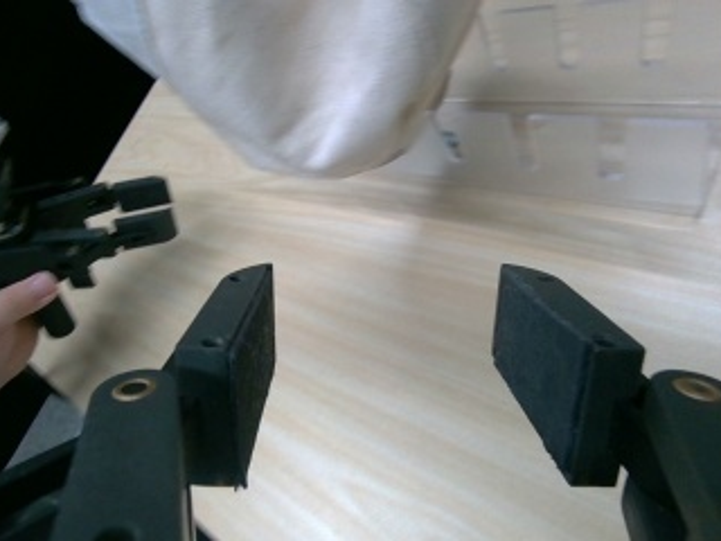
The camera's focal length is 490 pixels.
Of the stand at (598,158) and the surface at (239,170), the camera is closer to the stand at (598,158).
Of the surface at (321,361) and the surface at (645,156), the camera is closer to the surface at (645,156).
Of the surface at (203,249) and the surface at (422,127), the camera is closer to the surface at (422,127).
